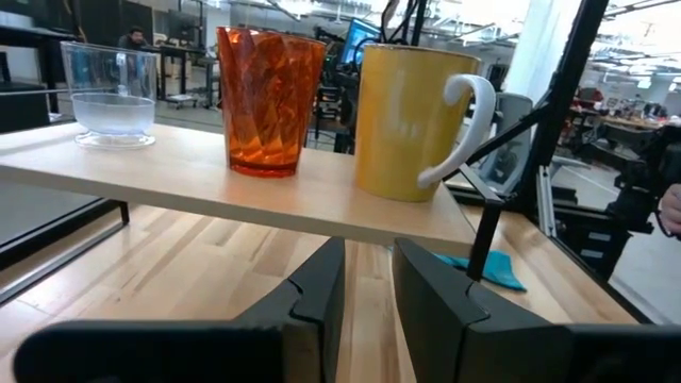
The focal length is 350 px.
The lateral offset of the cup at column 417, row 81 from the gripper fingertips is 4.3 centimeters right.
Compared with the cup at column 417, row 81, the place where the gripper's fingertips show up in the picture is lower.
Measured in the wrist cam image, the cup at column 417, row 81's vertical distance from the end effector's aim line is 4.7 centimeters up.
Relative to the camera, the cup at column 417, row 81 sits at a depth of 24.8 centimeters.
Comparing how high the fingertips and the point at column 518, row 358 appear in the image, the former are higher.
